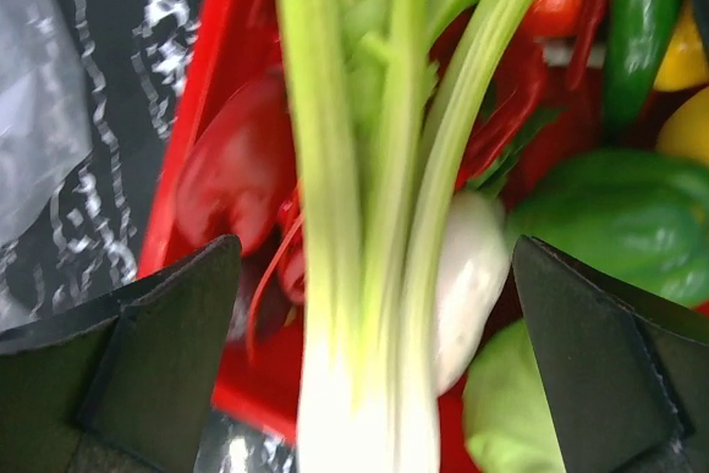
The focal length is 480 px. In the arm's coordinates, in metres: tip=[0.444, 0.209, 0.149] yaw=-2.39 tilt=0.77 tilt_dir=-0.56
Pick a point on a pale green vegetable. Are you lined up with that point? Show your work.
Pale green vegetable: at (511, 411)
Where the gripper would land, going straight down: (382, 240)
Offset right in the picture ≈ 0.045 m
Offset up in the picture ≈ -0.089 m
Picture right, in the arm's axes = (cos(yaw), sin(yaw)) = (cos(-2.39), sin(-2.39)) = (-0.731, -0.683)
Picture up, in the arm's axes = (-sin(yaw), cos(yaw)) = (0.683, -0.731)
Move = offset right × picture right + offset up × picture up = 0.045 × (-0.731, -0.683) + (-0.089) × (0.683, -0.731) = (-0.094, 0.034) m
Goal = tip + move = (0.444, 0.209) + (-0.094, 0.034) = (0.350, 0.243) m
Distance to move = √((-0.094)² + 0.034²) = 0.100 m
Lined up (within 0.02 m)? 0.100 ≥ 0.02, so no
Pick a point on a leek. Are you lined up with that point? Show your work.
Leek: at (352, 253)
Where the gripper would land, going straight down: (382, 240)
Offset right in the picture ≈ -0.009 m
Offset up in the picture ≈ -0.004 m
Picture right, in the arm's axes = (cos(yaw), sin(yaw)) = (cos(-2.39), sin(-2.39)) = (-0.731, -0.683)
Picture up, in the arm's axes = (-sin(yaw), cos(yaw)) = (0.683, -0.731)
Move = offset right × picture right + offset up × picture up = -0.009 × (-0.731, -0.683) + (-0.004) × (0.683, -0.731) = (0.004, 0.009) m
Goal = tip + move = (0.444, 0.209) + (0.004, 0.009) = (0.448, 0.218) m
Distance to move = √(0.004² + 0.009²) = 0.010 m
Lined up (within 0.02 m)? 0.010 < 0.02, so yes
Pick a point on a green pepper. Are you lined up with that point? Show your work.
Green pepper: at (633, 216)
Where the gripper would land, going straight down: (382, 240)
Offset right in the picture ≈ 0.083 m
Offset up in the picture ≈ 0.006 m
Picture right, in the arm's axes = (cos(yaw), sin(yaw)) = (cos(-2.39), sin(-2.39)) = (-0.731, -0.683)
Picture up, in the arm's axes = (-sin(yaw), cos(yaw)) = (0.683, -0.731)
Move = offset right × picture right + offset up × picture up = 0.083 × (-0.731, -0.683) + 0.006 × (0.683, -0.731) = (-0.057, -0.061) m
Goal = tip + move = (0.444, 0.209) + (-0.057, -0.061) = (0.387, 0.148) m
Distance to move = √((-0.057)² + (-0.061)²) = 0.083 m
Lined up (within 0.02 m)? 0.083 ≥ 0.02, so no
